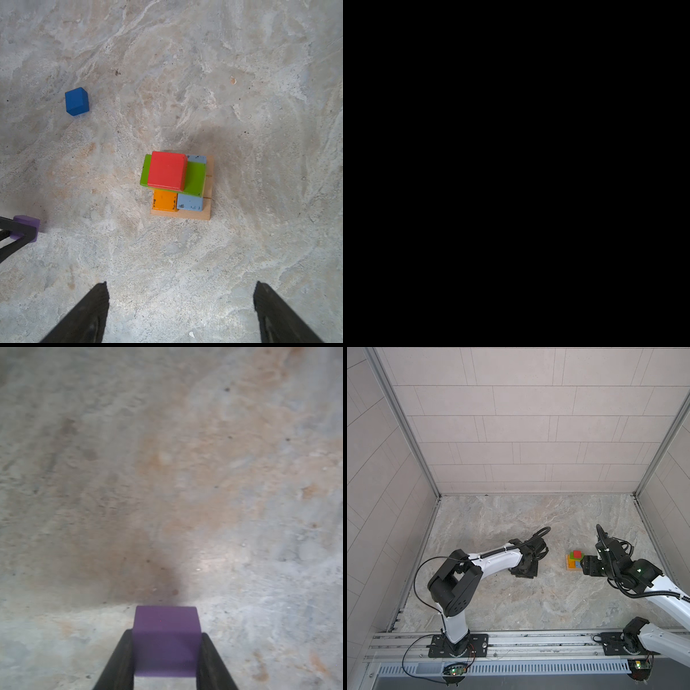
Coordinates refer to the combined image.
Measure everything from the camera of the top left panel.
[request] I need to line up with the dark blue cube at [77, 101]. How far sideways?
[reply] Left 15.0 centimeters.
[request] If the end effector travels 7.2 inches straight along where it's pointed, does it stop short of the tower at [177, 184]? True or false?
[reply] False.
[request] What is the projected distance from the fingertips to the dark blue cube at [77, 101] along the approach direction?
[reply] 24.9 centimeters.
